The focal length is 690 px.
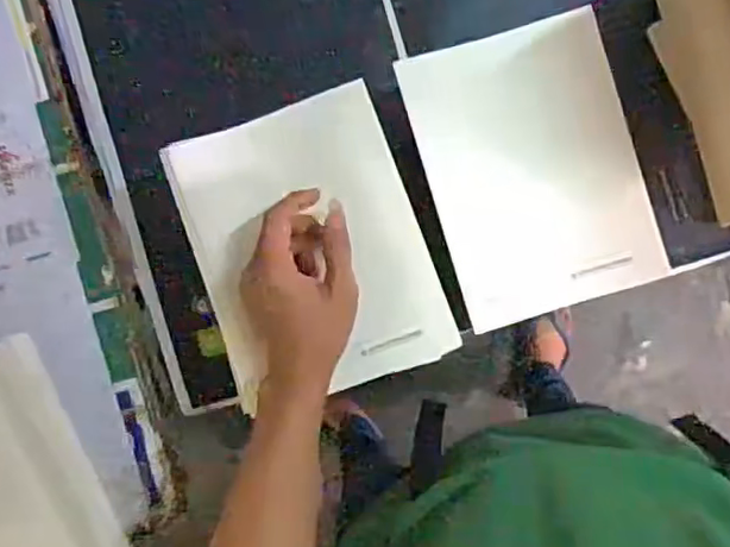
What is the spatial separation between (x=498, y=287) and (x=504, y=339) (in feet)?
2.966

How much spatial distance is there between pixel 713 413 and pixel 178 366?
1212 millimetres

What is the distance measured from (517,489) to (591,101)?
1.012 feet

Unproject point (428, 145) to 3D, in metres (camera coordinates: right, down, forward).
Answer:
(0.050, -0.100, 0.541)

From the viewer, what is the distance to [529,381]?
4.636 ft

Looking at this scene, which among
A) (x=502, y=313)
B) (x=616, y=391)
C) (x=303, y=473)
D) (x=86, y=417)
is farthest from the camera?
(x=616, y=391)

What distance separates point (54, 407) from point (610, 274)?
498 mm

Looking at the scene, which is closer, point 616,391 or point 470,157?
point 470,157

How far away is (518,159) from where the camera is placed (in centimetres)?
55.5

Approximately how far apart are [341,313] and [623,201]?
0.809 feet

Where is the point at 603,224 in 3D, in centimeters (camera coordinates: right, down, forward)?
(19.2, -4.0, 55.6)

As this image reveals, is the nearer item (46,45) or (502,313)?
(502,313)

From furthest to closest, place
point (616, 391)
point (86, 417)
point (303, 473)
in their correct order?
point (616, 391) → point (86, 417) → point (303, 473)

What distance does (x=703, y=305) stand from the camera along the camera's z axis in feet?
4.754

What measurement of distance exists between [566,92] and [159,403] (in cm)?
44.5

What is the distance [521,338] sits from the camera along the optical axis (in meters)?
1.424

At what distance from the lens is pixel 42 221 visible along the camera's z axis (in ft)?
2.125

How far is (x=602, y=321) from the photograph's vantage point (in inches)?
56.33

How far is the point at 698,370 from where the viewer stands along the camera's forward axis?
1.449 metres

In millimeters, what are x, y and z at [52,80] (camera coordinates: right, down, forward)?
(-295, -183, 655)

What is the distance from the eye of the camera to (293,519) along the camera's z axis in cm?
44.6

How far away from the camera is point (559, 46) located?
54.8 cm
